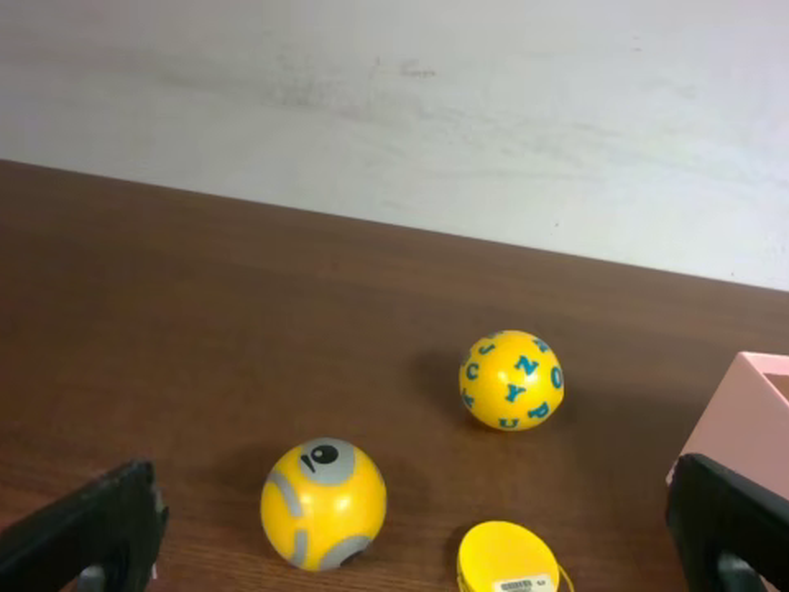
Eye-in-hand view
Turn the picture upside down. Is the yellow ball @ (326, 487) now to the right or left of the lettered ball @ (512, 380)?
Answer:
Right
Which side of the yellow ball @ (326, 487), left or right from the camera's view, is farther from the lettered ball @ (512, 380) for a hand to reach in?
Answer:
Left
